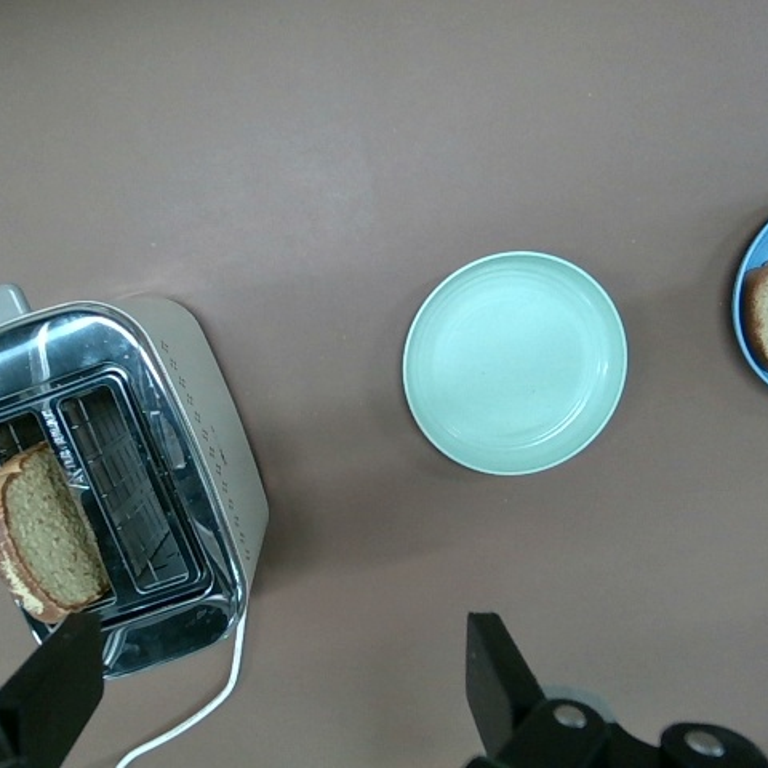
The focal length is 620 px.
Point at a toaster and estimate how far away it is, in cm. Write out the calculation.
Pixel: (116, 383)
Endpoints: (43, 310), (181, 654)
Size in the image = √((181 − 43)² + (654 − 310)²) = 371 px
Physical size ≈ 24.4 cm
Distance from the camera = focal length × physical size / size in the image = 620 × 24.4 / 371 = 40.8 cm
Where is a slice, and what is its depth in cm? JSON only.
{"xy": [37, 536], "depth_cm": 37.8}
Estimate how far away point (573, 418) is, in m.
0.567
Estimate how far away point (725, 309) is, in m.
0.560
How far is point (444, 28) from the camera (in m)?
0.518
